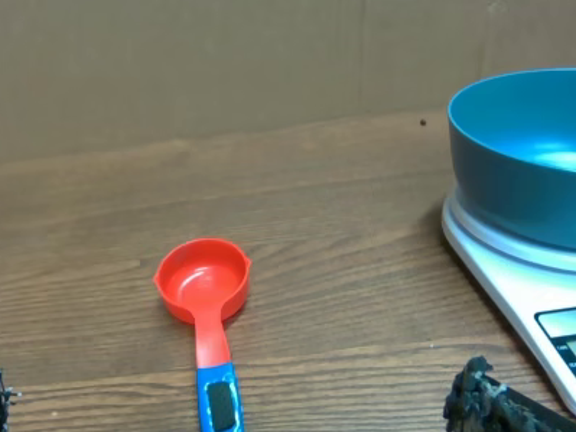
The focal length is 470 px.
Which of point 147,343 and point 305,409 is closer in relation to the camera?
point 305,409

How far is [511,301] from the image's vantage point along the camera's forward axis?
0.964 ft

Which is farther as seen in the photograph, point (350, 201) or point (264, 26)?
point (264, 26)

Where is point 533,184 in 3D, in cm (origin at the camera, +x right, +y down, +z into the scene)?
(13.4, -1.7, 27.5)

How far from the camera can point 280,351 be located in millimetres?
294

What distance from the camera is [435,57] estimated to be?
584 mm

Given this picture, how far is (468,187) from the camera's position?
324mm

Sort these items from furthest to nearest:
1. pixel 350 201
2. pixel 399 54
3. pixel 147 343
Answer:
pixel 399 54, pixel 350 201, pixel 147 343

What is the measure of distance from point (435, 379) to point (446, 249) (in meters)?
0.125

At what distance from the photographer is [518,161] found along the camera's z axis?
0.271 metres

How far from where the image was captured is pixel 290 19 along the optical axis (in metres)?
0.535

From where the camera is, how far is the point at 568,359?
0.261m

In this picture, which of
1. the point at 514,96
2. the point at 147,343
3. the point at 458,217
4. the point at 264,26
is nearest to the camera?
the point at 147,343

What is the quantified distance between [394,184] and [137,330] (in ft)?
0.895

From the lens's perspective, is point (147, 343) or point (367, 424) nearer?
point (367, 424)

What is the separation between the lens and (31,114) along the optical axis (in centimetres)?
54.4

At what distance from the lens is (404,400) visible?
0.262 m

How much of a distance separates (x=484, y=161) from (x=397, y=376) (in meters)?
0.137

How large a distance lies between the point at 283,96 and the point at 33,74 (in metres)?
0.297

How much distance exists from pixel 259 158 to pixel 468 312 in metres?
0.286

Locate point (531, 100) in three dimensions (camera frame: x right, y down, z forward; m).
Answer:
(0.186, -0.088, 0.384)

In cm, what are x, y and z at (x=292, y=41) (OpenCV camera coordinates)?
(0.3, -20.1, 54.9)

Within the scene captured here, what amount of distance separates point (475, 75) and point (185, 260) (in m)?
0.452
